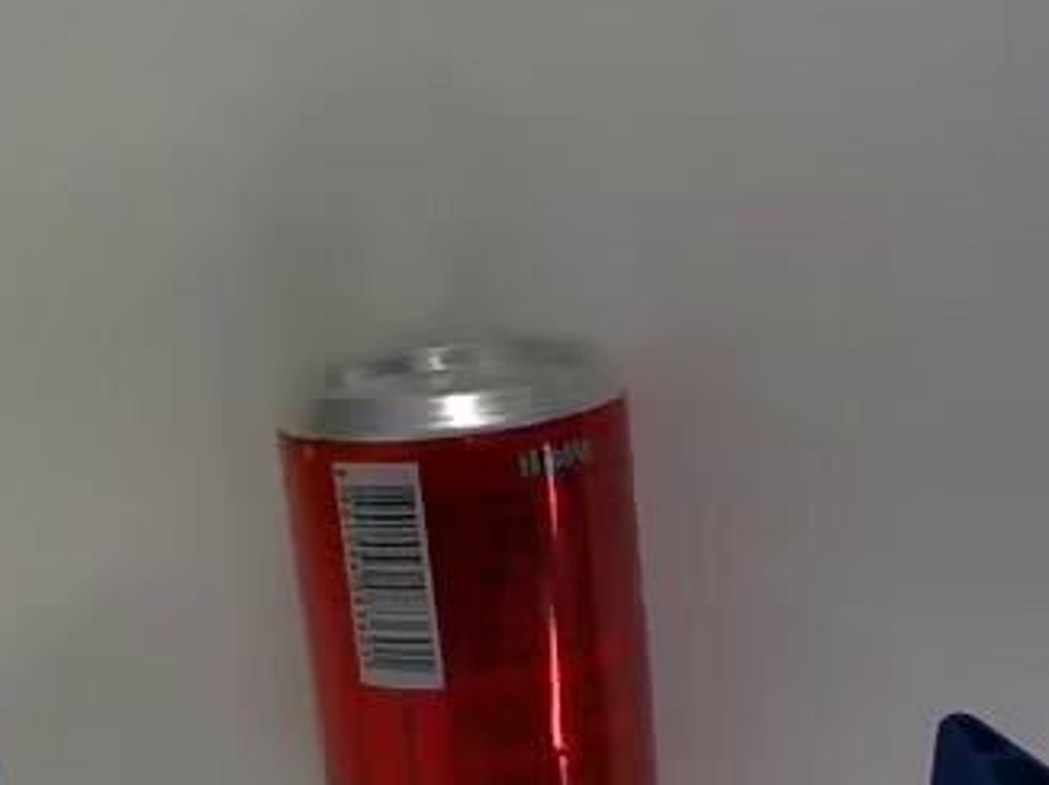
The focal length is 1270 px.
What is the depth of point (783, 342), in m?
0.203
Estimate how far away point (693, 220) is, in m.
0.203
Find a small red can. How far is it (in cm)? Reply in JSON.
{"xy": [484, 722], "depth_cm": 17.5}
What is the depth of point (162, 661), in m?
0.242
